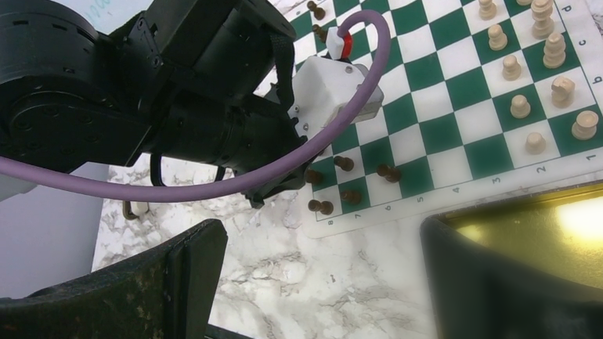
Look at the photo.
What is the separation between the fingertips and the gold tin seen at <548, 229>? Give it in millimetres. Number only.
231
